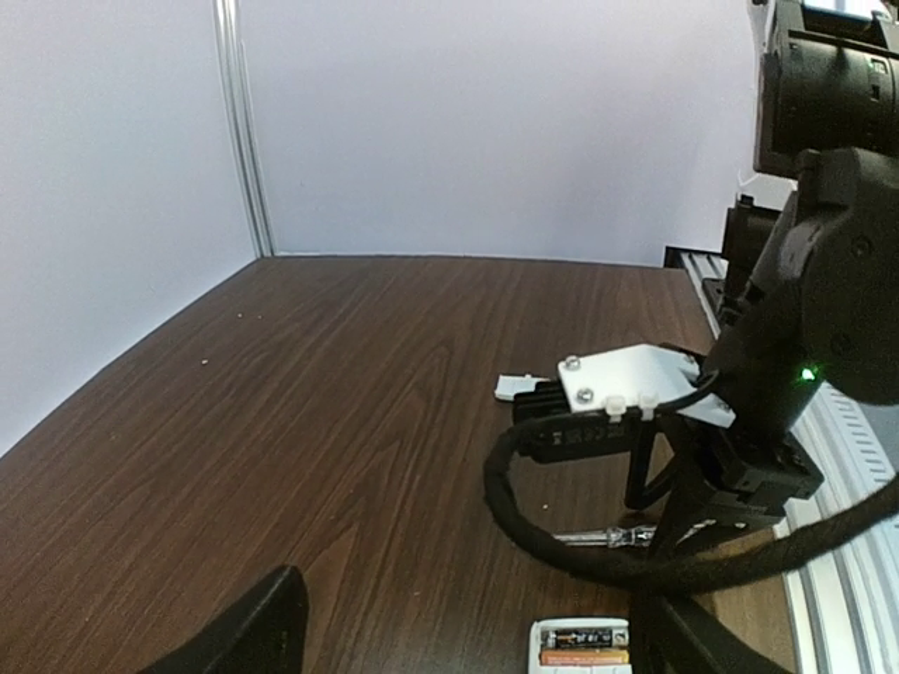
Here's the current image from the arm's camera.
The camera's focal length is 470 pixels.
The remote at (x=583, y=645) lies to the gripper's right.
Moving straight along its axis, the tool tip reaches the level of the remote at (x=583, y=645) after 6 centimeters.
